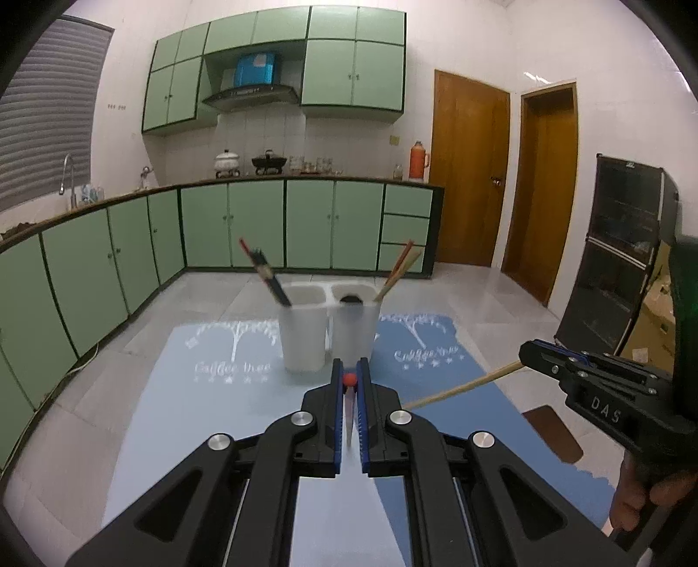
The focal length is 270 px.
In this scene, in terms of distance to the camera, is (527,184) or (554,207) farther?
(527,184)

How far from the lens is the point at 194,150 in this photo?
206.4 centimetres

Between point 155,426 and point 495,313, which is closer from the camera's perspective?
point 155,426

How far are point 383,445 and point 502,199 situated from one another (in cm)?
305.7

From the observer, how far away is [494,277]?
244.0 centimetres

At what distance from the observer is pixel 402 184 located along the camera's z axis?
6.015 ft

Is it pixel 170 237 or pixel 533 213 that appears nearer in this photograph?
pixel 170 237

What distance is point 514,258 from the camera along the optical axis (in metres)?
2.515

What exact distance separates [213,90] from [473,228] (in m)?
2.962

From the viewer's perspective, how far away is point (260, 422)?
1.012ft

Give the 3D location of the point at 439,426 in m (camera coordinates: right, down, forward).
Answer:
(0.123, 0.176, 0.319)

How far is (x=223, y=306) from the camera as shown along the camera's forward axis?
1.596 m

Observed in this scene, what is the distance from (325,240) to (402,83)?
1.429 metres

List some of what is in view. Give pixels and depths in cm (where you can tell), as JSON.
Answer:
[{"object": "black cabinet", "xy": [620, 253]}, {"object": "white two-compartment utensil holder", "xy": [319, 336], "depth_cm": 38.5}, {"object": "light blue mat", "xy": [210, 393], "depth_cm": 34.1}, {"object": "red-tipped chopstick", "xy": [349, 380]}]

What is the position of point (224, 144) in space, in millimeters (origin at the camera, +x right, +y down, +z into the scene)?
(-1200, -1469, 2077)

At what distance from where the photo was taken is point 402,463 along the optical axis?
6.4 cm

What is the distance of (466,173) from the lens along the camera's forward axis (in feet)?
7.512

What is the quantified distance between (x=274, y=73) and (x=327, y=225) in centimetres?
152.2
